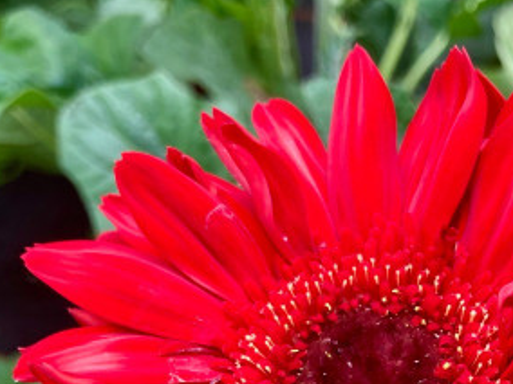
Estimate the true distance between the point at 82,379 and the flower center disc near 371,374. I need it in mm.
about 47 mm
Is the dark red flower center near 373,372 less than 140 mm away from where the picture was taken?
no
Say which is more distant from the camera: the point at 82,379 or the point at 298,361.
the point at 298,361
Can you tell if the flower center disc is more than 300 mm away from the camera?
no
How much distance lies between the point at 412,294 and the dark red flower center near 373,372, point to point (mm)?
about 13 mm
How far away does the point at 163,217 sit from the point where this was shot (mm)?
about 203 mm
